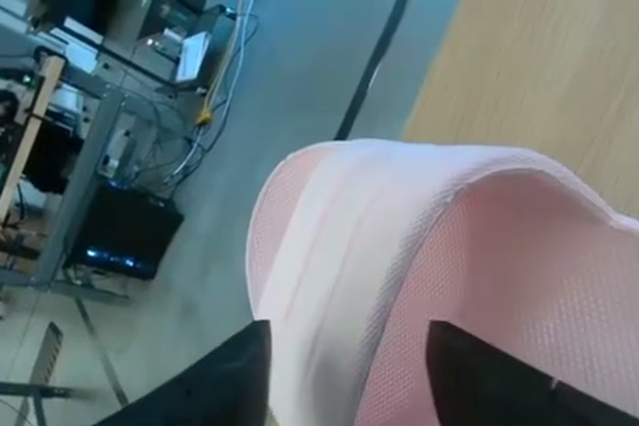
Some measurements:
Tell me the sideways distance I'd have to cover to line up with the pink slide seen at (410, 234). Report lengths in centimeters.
right by 1
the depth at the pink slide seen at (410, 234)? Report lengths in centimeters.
9
